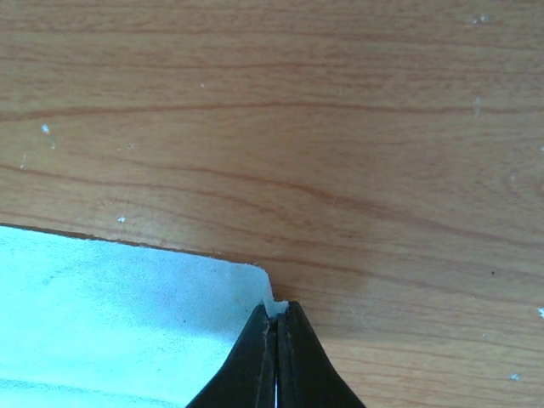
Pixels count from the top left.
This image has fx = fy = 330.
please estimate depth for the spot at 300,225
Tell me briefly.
Depth: 8.9 centimeters.
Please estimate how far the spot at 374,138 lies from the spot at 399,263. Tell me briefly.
My estimate is 3.6 centimeters.
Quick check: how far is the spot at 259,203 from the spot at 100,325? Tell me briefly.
About 5.9 centimeters, straight-line.
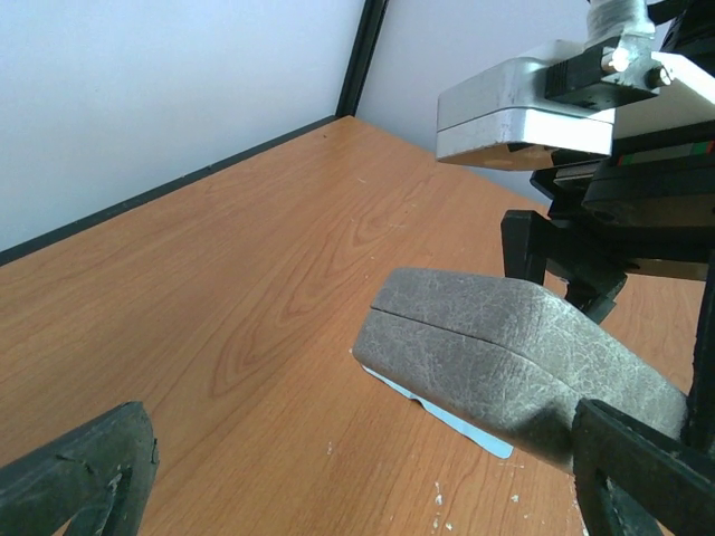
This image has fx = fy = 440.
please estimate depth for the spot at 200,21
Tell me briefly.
Depth: 43.7 centimeters.
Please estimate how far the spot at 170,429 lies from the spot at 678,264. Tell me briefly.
My estimate is 28.5 centimeters.
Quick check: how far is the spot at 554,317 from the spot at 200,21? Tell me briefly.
About 47.6 centimeters, straight-line.
